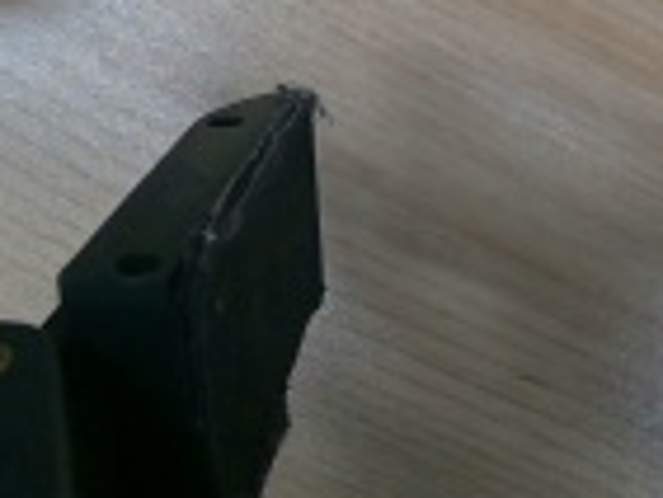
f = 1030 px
- depth from camera for the point at x=350, y=265
[A] 3 inches [B] 5 inches [C] 16 inches [D] 9 inches
- B
- Along the viewing direction, how far away is the point at x=533, y=157?
[A] 5 inches [B] 3 inches
- A
- How far does the point at x=373, y=486 lie from the point of view of this shot?
[A] 5 inches [B] 9 inches [C] 30 inches [D] 17 inches
- A
